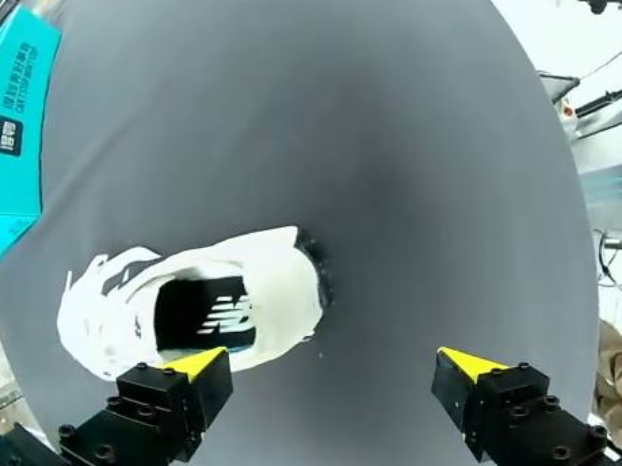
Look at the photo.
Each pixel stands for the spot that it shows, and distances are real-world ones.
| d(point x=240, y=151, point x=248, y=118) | 32 mm. |
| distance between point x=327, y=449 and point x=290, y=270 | 219 mm. |
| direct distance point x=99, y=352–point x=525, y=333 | 408 mm. |
